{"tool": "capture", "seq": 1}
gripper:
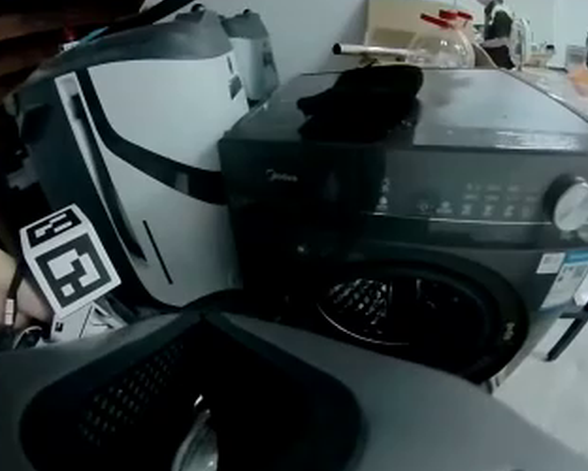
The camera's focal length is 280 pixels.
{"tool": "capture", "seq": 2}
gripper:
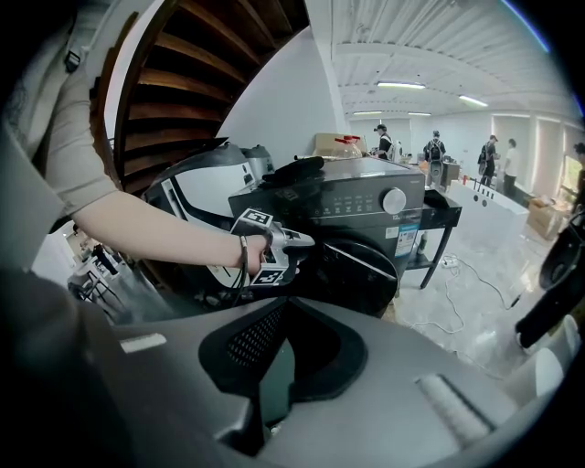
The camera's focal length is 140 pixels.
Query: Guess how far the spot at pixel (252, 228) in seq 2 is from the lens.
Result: Approx. 272mm
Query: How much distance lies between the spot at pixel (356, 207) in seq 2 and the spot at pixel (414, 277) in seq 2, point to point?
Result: Approx. 1168mm
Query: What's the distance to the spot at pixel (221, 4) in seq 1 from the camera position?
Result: Approx. 1305mm
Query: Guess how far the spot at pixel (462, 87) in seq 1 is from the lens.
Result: Approx. 503mm
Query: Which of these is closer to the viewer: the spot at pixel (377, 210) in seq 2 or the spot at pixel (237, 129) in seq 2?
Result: The spot at pixel (377, 210) in seq 2
